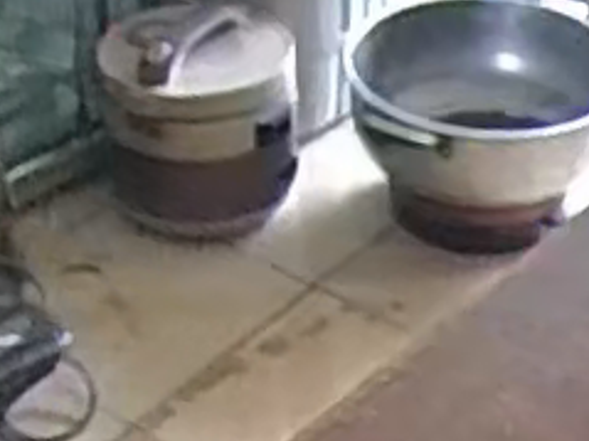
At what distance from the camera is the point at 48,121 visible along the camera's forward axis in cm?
176.3

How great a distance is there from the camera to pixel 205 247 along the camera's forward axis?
5.415 feet

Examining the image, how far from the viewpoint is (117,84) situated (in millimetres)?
1605

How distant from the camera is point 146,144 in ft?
5.300

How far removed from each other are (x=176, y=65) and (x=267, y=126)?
126 mm

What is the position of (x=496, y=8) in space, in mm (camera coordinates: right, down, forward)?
(231, -242, 1746)

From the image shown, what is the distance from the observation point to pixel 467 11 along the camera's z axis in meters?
1.729

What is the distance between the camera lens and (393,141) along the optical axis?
165.2 cm

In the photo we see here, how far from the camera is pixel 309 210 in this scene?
5.629 ft

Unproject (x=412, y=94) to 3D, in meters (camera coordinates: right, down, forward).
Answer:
(0.133, -0.141, 1.719)

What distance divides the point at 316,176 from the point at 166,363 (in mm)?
433

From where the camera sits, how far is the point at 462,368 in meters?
0.410

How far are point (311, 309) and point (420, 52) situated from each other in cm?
31.9

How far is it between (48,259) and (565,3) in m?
0.706

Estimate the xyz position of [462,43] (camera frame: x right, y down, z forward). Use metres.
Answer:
(0.191, -0.201, 1.733)

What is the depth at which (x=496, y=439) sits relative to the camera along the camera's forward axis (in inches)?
15.32
